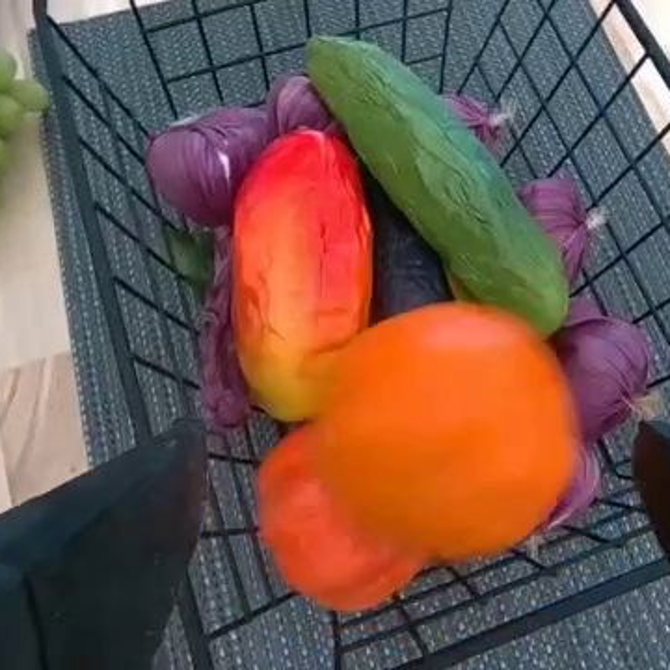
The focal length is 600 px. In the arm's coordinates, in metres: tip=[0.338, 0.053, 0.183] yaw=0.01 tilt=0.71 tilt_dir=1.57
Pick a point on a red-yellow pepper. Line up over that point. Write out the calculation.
Red-yellow pepper: at (294, 261)
Spot straight below the gripper: (408, 485)
Error right in the image ≈ -0.040 m
Error up in the image ≈ 0.087 m
Image right, in the arm's axes = (cos(yaw), sin(yaw)) = (cos(0.01), sin(0.01)) = (1.000, 0.010)
Image up, in the arm's axes = (-sin(yaw), cos(yaw)) = (-0.010, 1.000)
Move = error right * image right + error up * image up = -0.040 * (1.000, 0.010) + 0.087 * (-0.010, 1.000) = (-0.041, 0.087) m
Target = tip + move = (0.338, 0.053) + (-0.041, 0.087) = (0.297, 0.140) m
Length of the move = sqrt((-0.041)^2 + 0.087^2) = 0.096 m
Lined up before moving (within 0.02 m)? 0.096 >= 0.02, so no
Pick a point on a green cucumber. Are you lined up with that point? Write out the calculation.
Green cucumber: at (432, 159)
Spot straight below the gripper: (408, 485)
Error right in the image ≈ 0.011 m
Error up in the image ≈ 0.119 m
Image right, in the arm's axes = (cos(yaw), sin(yaw)) = (cos(0.01), sin(0.01)) = (1.000, 0.010)
Image up, in the arm's axes = (-sin(yaw), cos(yaw)) = (-0.010, 1.000)
Move = error right * image right + error up * image up = 0.011 * (1.000, 0.010) + 0.119 * (-0.010, 1.000) = (0.010, 0.119) m
Target = tip + move = (0.338, 0.053) + (0.010, 0.119) = (0.348, 0.172) m
Length of the move = sqrt(0.010^2 + 0.119^2) = 0.119 m
Lined up (within 0.02 m)? 0.119 >= 0.02, so no
